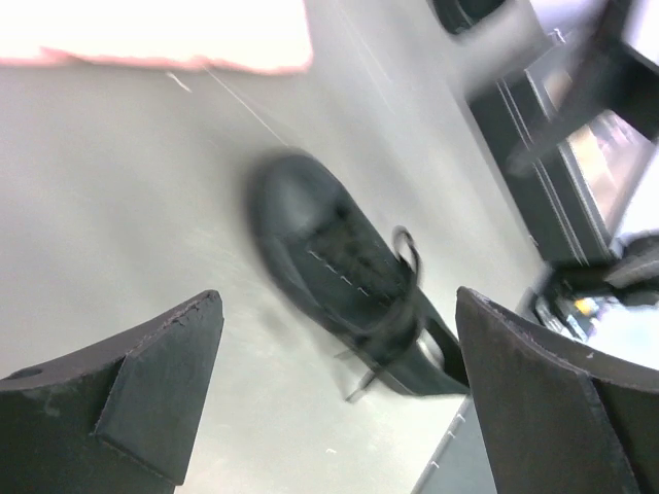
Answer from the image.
What side-to-side motion aligns the claw with the shoe at (x=327, y=259)? Answer: About 7 mm to the left.
Determine the axial distance between the fingertips and the shoe at (x=327, y=259). Answer: Around 98 mm to go.
